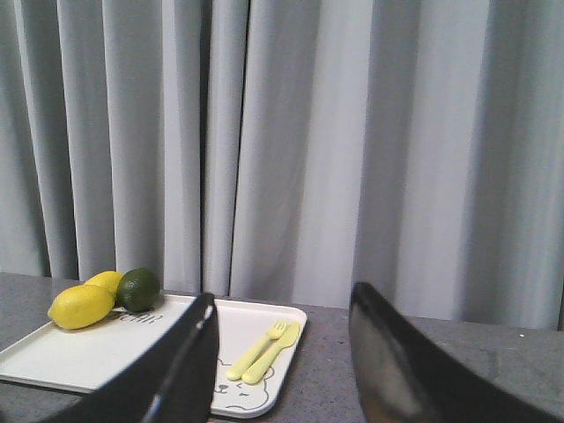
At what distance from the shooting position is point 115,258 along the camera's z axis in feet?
2.81

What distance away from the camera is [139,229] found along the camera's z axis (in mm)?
838

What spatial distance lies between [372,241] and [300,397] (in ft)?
1.06

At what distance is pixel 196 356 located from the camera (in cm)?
8.8

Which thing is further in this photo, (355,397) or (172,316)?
(172,316)

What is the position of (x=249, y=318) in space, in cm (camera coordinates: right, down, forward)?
(-4.7, 18.8, 69.6)

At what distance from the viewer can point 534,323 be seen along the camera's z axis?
0.70 metres

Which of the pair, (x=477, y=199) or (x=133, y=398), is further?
(x=477, y=199)

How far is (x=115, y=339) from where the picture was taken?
628 millimetres

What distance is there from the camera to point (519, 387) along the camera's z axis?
0.53 m

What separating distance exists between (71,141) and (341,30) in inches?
20.72

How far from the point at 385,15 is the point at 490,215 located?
36.3 cm

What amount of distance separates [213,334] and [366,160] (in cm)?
63.7

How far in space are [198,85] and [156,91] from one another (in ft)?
0.33

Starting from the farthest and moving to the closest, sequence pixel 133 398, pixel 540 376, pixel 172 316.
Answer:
pixel 172 316 > pixel 540 376 > pixel 133 398

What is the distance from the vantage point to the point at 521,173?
70.3 cm

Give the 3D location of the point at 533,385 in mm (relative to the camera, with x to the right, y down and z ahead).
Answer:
(310, 225, 533)

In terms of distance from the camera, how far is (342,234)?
29.47 inches

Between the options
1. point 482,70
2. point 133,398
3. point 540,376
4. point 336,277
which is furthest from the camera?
point 336,277

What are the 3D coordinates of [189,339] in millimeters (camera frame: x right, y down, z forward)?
(-18, 28, 87)

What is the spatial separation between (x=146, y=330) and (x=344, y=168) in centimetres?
40.3

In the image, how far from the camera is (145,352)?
0.08 m
